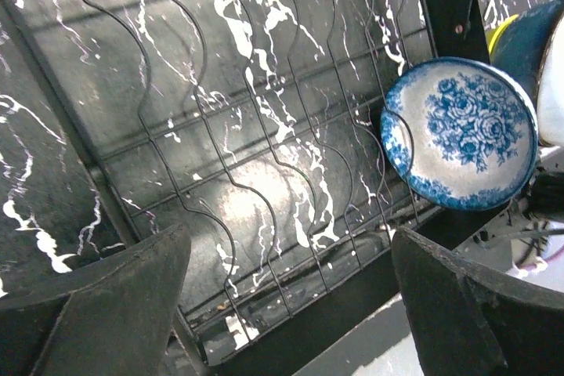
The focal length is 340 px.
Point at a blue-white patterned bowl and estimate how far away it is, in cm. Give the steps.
Pixel: (464, 107)
Opposite edges: (381, 119), (536, 148)
Size in pixels = sqrt((536 - 381)^2 + (148 - 119)^2) = 158 px
Actual size ≈ 11.4 cm
Distance from the camera = focal length * actual size / size in pixels = 340 * 11.4 / 158 = 24.5 cm
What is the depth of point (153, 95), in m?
0.219
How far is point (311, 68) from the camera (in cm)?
26.9
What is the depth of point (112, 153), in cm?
21.3
